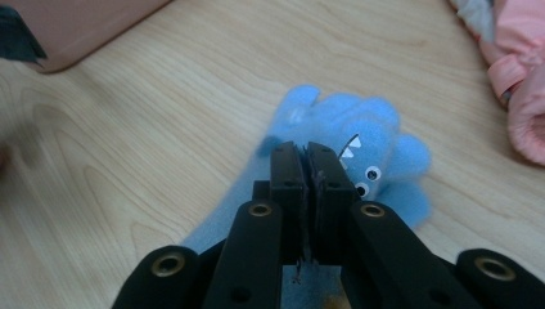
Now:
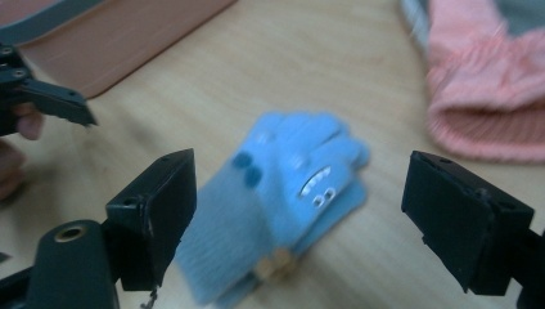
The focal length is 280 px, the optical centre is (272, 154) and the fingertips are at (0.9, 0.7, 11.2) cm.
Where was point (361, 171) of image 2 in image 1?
[422, 176]
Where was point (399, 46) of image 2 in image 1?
[442, 29]
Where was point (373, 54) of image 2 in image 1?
[412, 37]
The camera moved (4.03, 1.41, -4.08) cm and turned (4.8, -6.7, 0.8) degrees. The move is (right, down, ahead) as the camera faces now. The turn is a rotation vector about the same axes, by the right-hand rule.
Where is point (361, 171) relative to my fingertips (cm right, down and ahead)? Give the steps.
In image 1: (422, 176)
Lens distortion: small
With the camera's turn undone = (422, 176) rotated by (-4.8, 6.7, -0.8) degrees = (470, 200)
Shift in x = 470 - 361 = 109 px
Pixels from centre = 470 - 272 = 198 px
Depth = (focal length * move right - pixels from centre * move ahead) / shift = (280 * 4.03 - 198 * (-4.08)) / 109 = (1128.4 - (-807.84)) / 109 = 1936.24 / 109 = 17.8 cm
Right of the camera = (x - centre x) * depth / focal length = (361 - 272) * 17.8 / 280 = 5.7 cm
Down from the camera = (y - centre y) * depth / focal length = (171 - 154) * 17.8 / 280 = 1.1 cm
From the fingertips = (right, down, depth) - fingertips = (5.7, 1.1, 17.8) - (0.9, 0.7, 11.2) = (4.8, 0.4, 6.6) cm
If I closed now, would that point be between the fingertips? no
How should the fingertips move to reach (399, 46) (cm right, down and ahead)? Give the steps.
In image 1: (442, 29)
Lens distortion: small
With the camera's turn undone = (442, 29) rotated by (-4.8, 6.7, -0.8) degrees = (482, 45)
Shift in x = 482 - 399 = 83 px
Pixels from centre = 482 - 272 = 210 px
Depth = (focal length * move right - pixels from centre * move ahead) / shift = (280 * 4.03 - 210 * (-4.08)) / 83 = (1128.4 - (-856.8)) / 83 = 1985.2 / 83 = 23.9 cm
Right of the camera = (x - centre x) * depth / focal length = (399 - 272) * 23.9 / 280 = 10.8 cm
Down from the camera = (y - centre y) * depth / focal length = (46 - 154) * 23.9 / 280 = -9.2 cm
From the fingertips = (right, down, depth) - fingertips = (10.8, -9.2, 23.9) - (0.9, 0.7, 11.2) = (9.9, -9.9, 12.7) cm
If I closed now, would that point be between the fingertips? no
